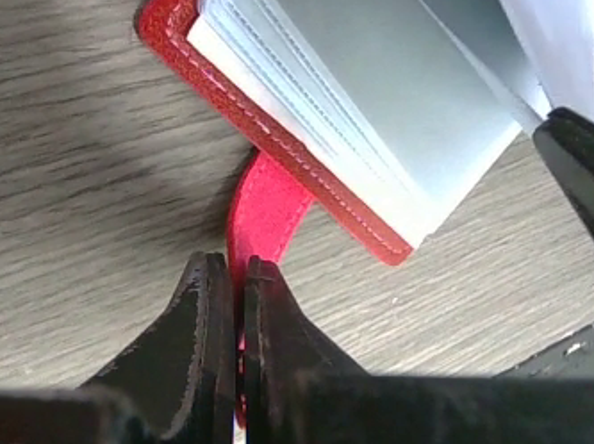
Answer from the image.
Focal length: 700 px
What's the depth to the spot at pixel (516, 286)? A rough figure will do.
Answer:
24 cm
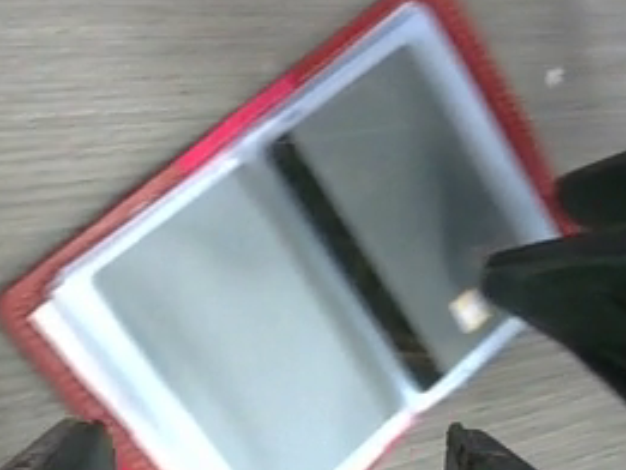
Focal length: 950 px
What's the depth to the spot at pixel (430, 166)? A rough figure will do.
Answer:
28 cm
